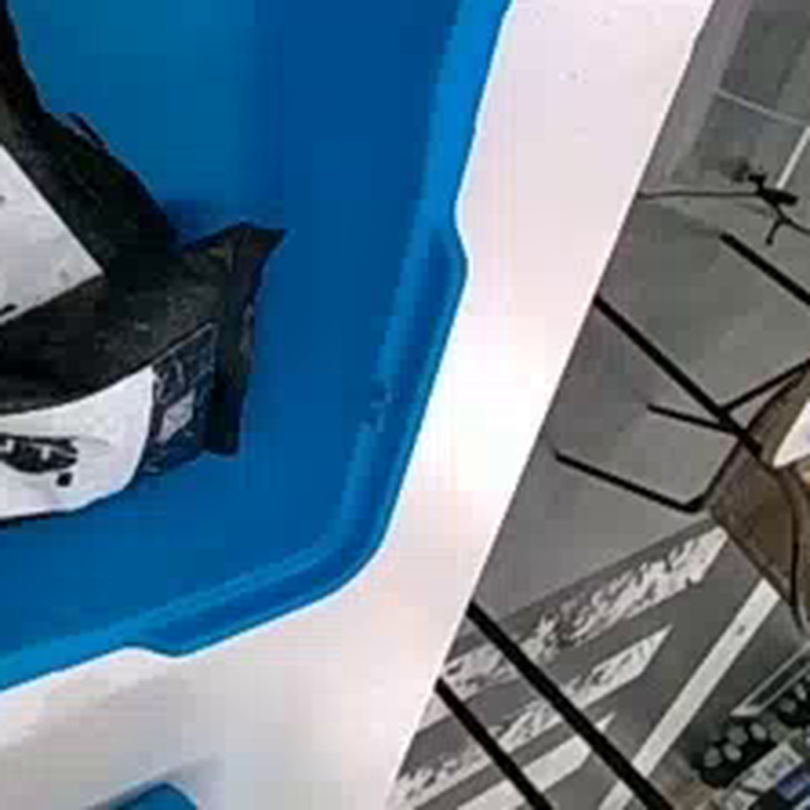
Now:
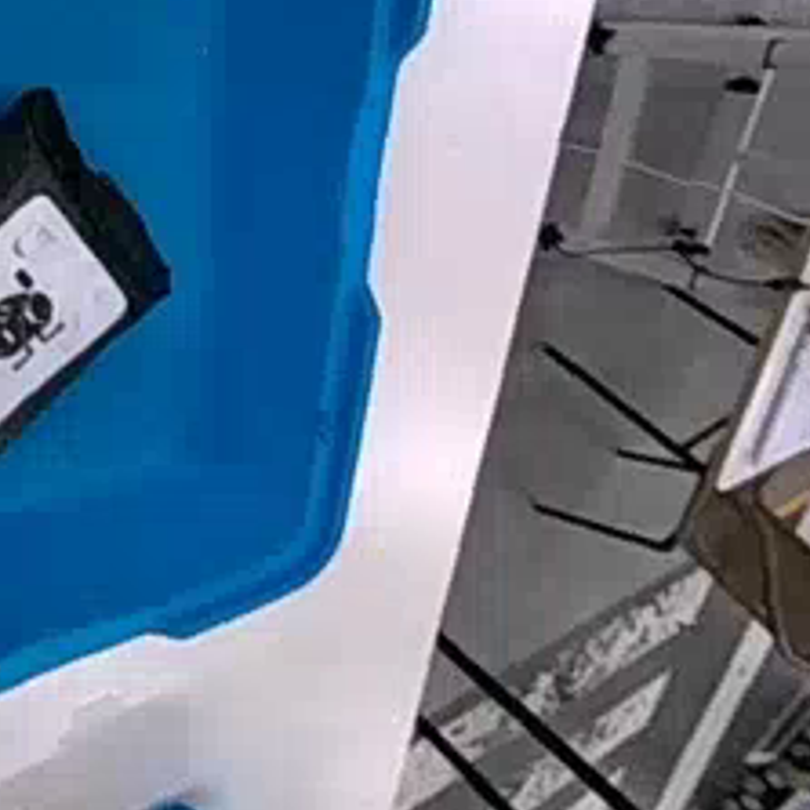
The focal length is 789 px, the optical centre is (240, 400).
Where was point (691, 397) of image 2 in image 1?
[739, 357]
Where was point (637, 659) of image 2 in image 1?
[640, 612]
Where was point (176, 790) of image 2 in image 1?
[162, 769]
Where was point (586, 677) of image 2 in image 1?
[587, 626]
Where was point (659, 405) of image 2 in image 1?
[701, 362]
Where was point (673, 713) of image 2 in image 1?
[668, 664]
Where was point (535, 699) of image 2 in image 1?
[534, 644]
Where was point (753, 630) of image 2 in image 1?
[760, 591]
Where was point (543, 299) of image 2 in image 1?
hidden
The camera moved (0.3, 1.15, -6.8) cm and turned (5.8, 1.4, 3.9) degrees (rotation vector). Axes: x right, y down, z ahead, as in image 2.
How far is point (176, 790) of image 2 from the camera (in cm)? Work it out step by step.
Same point in image 1: (162, 769)
Lens distortion: small
With the camera's turn undone = (162, 769) rotated by (-5.8, -1.4, -3.9) degrees = (167, 878)
Parallax in y = 878 − 790 = 88 px
Pixels from centre = 878 − 400 = 478 px
Depth = (focal length × move down − pixels from centre × move ahead) / parallax = (789 × 1.15 − 478 × (-6.8)) / 88 = (907.35 − (-3250.4)) / 88 = 4157.75 / 88 = 47.2 cm
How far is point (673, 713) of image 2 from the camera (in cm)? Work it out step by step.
Same point in image 1: (668, 664)
Lens distortion: small
With the camera's turn undone = (668, 664) rotated by (-5.8, -1.4, -3.9) degrees = (679, 721)
Parallax in y = 721 − 713 = 8 px, too small to triangulate
Depth ≈ 426.4 cm
